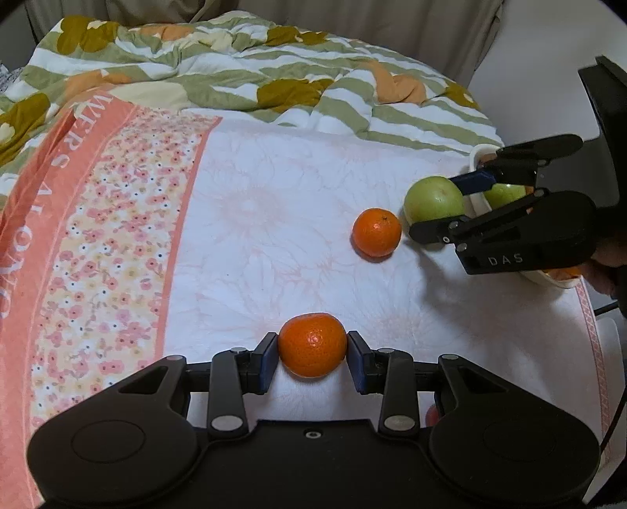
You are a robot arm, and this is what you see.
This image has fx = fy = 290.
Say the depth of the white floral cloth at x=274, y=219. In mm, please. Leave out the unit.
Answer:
218
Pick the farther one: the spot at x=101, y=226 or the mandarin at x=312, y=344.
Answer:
spot at x=101, y=226
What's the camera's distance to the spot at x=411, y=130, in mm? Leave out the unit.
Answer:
661
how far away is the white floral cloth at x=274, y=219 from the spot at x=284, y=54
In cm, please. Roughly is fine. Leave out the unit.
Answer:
79
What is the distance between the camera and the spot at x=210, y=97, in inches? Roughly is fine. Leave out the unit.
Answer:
21
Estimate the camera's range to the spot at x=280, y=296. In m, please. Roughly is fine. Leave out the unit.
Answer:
0.19
